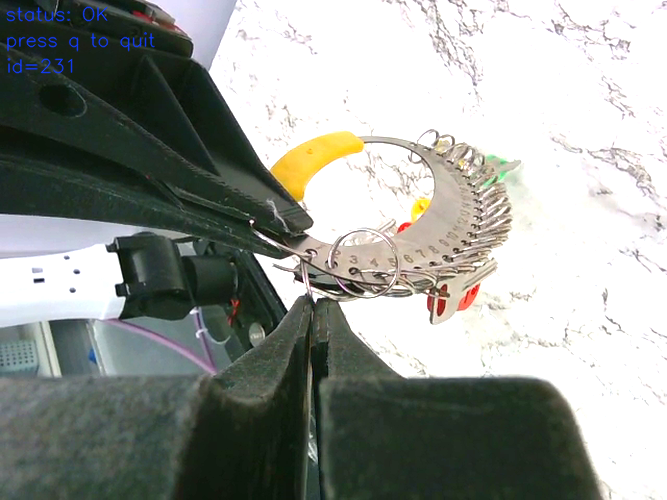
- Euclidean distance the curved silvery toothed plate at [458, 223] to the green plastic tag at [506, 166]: 5.0 inches.
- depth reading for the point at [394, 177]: 14.0 inches.
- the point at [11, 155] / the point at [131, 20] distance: 2.3 inches.
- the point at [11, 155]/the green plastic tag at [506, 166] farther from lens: The green plastic tag at [506, 166].
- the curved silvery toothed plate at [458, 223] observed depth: 6.9 inches.
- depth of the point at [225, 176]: 5.5 inches.
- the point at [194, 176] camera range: 4.8 inches.
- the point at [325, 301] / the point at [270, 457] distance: 3.1 inches.
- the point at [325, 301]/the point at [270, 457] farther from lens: The point at [325, 301].
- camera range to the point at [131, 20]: 5.1 inches.
